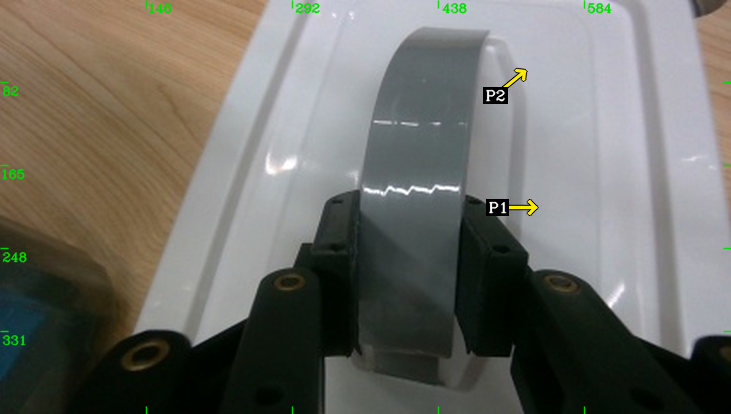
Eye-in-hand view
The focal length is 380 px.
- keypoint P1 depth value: 13.0 cm
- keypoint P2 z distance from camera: 15.1 cm
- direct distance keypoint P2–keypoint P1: 5.9 cm
